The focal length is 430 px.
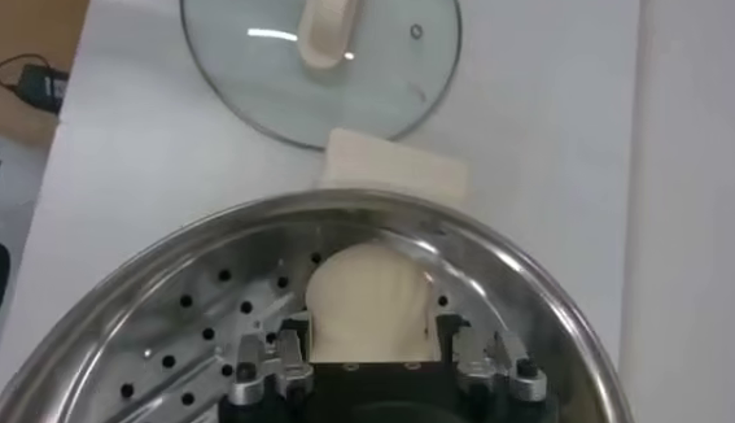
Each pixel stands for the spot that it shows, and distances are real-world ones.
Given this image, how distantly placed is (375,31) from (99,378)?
389 millimetres

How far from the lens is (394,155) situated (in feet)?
0.74

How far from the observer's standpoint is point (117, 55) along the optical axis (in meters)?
0.39

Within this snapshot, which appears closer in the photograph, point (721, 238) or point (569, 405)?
point (569, 405)

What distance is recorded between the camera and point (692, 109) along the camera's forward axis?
498mm

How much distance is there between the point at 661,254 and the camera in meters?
0.48

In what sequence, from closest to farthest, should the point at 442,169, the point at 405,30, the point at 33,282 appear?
1. the point at 442,169
2. the point at 33,282
3. the point at 405,30

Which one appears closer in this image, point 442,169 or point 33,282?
point 442,169

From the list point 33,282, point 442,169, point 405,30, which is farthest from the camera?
point 405,30

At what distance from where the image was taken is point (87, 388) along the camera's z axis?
0.20m

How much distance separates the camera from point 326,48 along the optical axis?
392 mm

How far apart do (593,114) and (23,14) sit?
1243 millimetres

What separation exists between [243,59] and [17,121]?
88.9 centimetres

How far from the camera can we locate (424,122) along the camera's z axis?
447 millimetres

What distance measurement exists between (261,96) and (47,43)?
94.5 centimetres

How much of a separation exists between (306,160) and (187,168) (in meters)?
0.11

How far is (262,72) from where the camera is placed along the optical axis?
0.41 meters

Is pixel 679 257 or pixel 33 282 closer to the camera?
pixel 33 282

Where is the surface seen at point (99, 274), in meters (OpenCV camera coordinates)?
(-0.233, 0.054, 0.358)

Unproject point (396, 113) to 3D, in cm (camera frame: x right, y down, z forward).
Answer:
(2.9, -9.9, 43.9)

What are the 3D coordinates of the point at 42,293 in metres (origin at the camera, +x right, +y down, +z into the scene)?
(-0.275, 0.069, 0.345)

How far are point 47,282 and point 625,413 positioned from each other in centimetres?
42.5

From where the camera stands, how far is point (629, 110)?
521mm
